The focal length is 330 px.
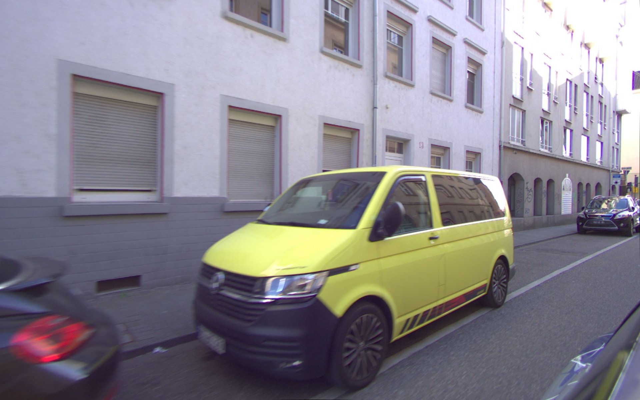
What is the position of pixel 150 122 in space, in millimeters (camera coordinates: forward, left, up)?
(5104, 2543, 1089)

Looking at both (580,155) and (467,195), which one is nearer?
(467,195)

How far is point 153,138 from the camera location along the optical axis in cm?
510

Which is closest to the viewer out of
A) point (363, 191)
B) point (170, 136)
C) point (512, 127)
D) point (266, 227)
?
point (363, 191)

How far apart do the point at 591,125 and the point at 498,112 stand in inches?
511

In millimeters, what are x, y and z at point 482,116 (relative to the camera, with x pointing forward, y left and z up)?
(11959, -6016, 2764)

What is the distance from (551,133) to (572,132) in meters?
3.25

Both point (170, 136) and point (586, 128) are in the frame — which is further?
point (586, 128)

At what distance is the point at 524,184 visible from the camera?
14779mm

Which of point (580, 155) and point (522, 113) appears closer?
point (522, 113)

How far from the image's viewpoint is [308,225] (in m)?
3.07

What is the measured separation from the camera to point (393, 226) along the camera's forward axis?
3859 mm

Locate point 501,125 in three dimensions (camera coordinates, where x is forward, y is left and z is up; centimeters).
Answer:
(1300, -728, 269)

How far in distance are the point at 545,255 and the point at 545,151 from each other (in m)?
9.20

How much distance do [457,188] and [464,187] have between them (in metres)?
0.27

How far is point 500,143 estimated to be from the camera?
42.6 ft

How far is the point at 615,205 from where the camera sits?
14.3 meters

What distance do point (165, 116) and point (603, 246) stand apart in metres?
12.6

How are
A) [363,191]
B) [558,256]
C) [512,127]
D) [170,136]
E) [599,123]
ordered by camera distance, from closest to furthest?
[363,191] < [170,136] < [558,256] < [512,127] < [599,123]

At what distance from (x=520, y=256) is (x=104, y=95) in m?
9.56

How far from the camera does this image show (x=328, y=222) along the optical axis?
296 centimetres

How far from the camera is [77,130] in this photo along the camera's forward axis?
4.48 metres

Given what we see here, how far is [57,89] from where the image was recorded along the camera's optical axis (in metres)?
4.20
